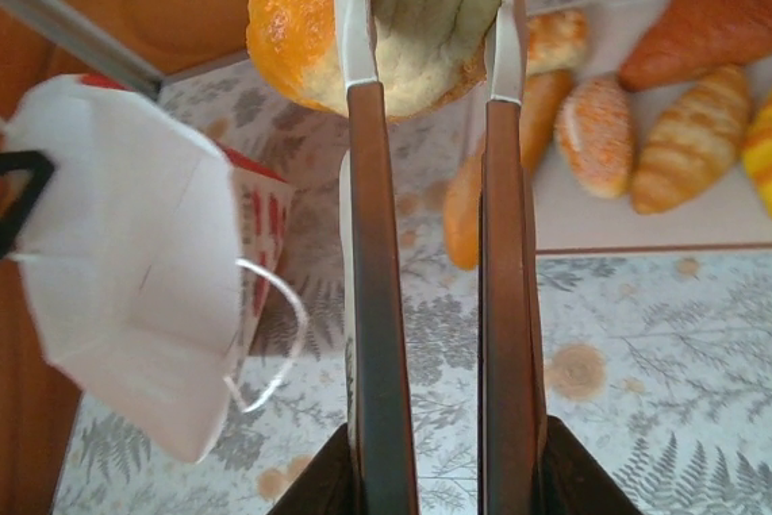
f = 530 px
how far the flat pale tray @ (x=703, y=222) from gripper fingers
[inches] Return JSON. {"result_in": 15.3}
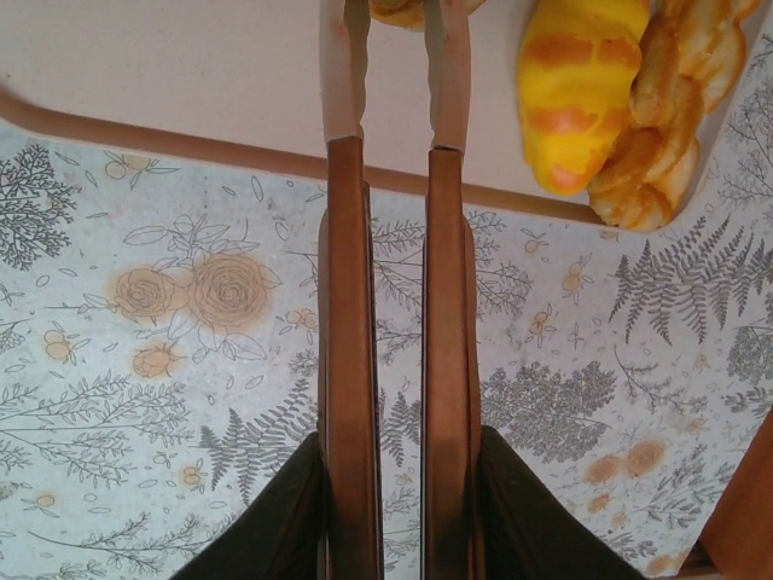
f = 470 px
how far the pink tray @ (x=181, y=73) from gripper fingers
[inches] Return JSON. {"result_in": 7.6}
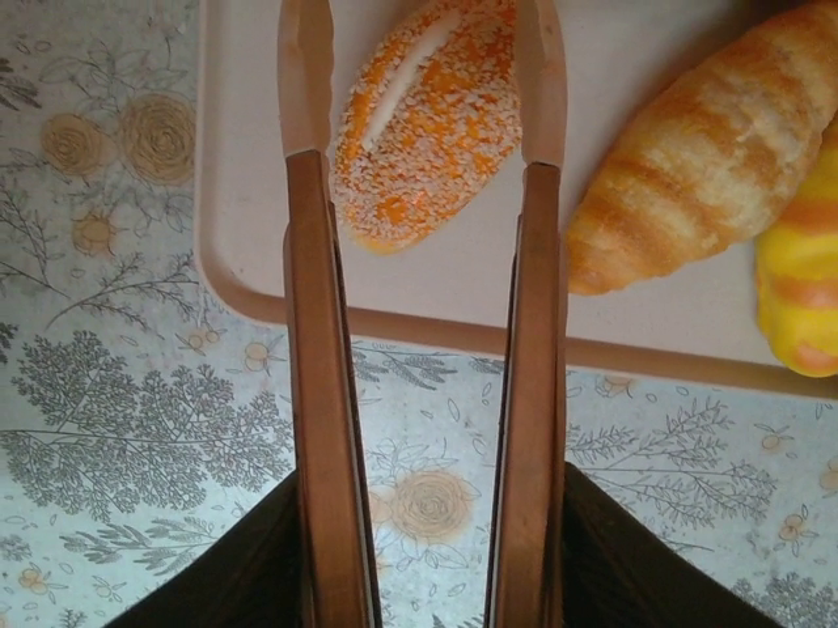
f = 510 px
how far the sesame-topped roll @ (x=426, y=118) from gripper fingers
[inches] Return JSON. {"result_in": 4.9}
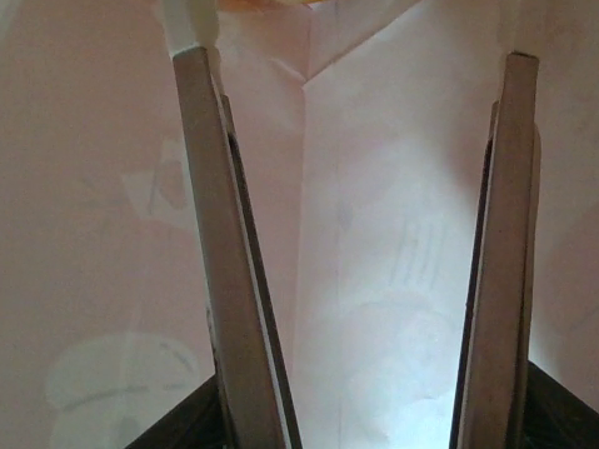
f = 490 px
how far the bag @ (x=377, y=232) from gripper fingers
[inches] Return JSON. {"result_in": 5.5}
